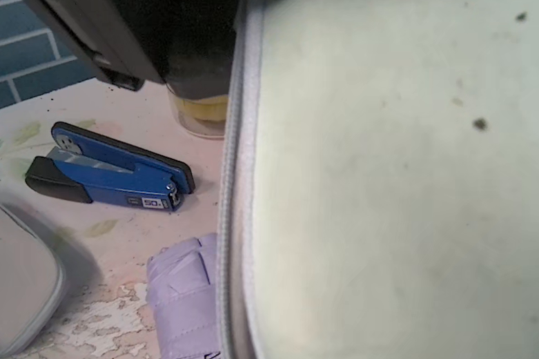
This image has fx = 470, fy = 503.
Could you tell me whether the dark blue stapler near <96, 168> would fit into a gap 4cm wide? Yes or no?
No.
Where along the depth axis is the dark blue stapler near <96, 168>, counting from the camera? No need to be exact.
It's 44cm away.
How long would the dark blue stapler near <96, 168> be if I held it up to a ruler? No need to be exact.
That's around 14cm.
